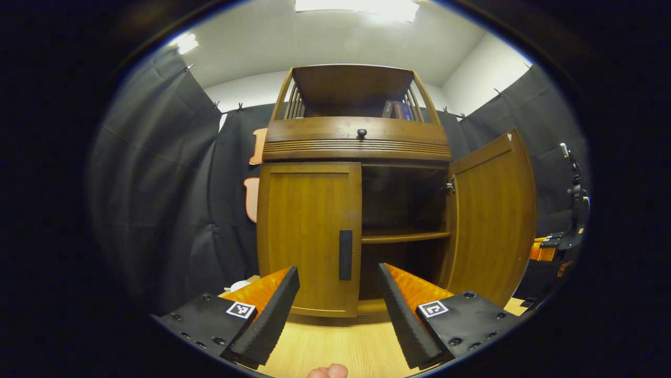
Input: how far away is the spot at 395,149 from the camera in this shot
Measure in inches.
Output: 17.1 in
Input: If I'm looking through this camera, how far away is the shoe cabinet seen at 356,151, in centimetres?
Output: 43.7 cm
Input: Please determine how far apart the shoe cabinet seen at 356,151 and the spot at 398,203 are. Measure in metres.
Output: 0.425 m
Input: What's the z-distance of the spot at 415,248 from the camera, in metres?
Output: 0.626 m
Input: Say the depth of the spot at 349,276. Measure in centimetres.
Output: 36.5 cm
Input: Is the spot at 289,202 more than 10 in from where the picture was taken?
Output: Yep
